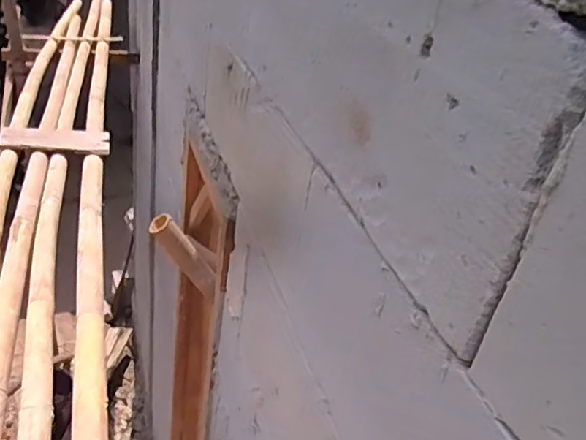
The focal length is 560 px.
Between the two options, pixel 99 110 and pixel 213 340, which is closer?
pixel 213 340

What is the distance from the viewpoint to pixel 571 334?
0.968 ft

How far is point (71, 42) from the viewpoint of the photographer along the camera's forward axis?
247.9 centimetres

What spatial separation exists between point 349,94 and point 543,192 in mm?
240

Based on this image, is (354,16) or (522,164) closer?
(522,164)

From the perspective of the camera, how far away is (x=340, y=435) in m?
0.554

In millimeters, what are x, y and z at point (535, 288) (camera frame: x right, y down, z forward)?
(118, 36, 314)

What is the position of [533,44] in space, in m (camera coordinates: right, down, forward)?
(0.113, -0.085, 0.313)

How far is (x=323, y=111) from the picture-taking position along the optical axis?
57.2cm

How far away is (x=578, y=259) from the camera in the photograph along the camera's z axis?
0.948ft

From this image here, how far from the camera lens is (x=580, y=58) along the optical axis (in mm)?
289

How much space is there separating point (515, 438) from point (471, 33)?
0.228 metres

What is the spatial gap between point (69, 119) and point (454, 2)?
1763 millimetres

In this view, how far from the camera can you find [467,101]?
362 mm

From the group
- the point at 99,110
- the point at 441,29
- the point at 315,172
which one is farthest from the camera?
the point at 99,110

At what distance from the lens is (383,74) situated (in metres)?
0.453

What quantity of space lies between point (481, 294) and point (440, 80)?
137mm

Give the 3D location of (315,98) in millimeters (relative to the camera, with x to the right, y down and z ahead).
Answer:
(15, -120, 591)

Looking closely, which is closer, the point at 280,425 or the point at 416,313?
the point at 416,313

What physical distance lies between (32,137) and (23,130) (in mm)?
82

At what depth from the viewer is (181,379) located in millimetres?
1749

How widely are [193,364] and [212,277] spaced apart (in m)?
0.716

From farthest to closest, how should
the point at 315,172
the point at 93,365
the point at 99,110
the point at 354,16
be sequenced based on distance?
1. the point at 99,110
2. the point at 93,365
3. the point at 315,172
4. the point at 354,16
